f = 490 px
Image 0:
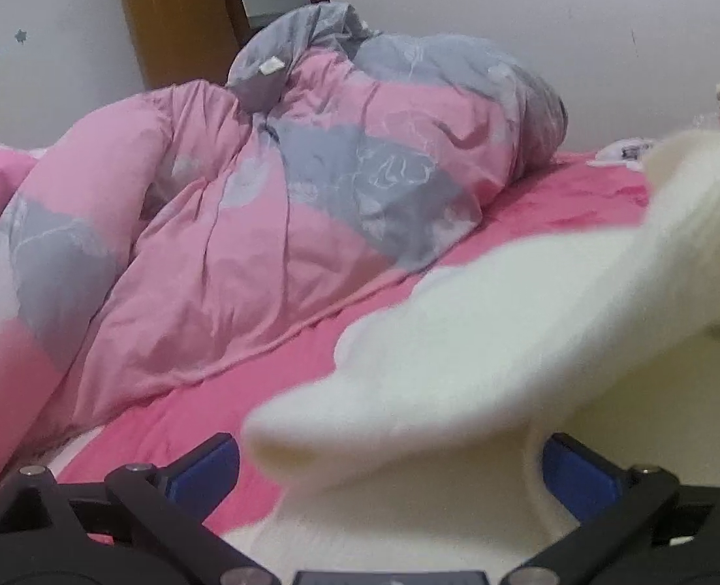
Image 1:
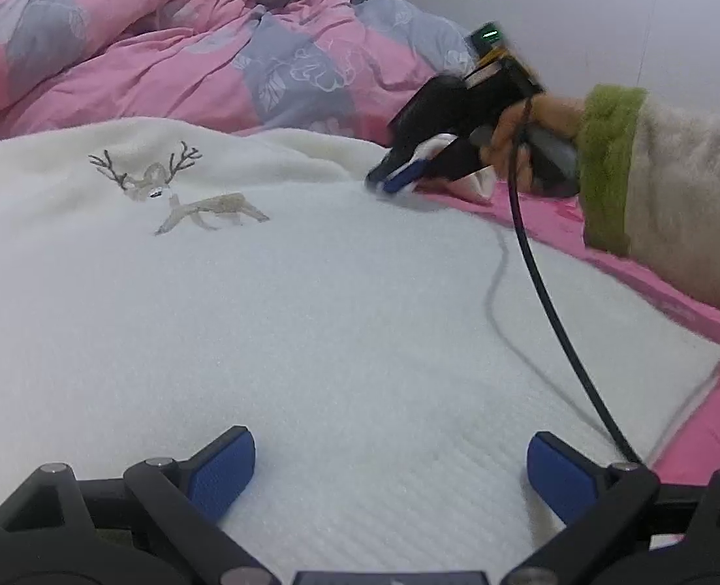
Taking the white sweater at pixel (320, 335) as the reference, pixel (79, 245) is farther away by 0.050 m.
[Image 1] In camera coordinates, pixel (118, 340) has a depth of 0.180 m.
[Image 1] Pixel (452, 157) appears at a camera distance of 0.380 m.
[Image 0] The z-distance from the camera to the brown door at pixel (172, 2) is 2.231 m.
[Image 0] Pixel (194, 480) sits 0.108 m from the camera.
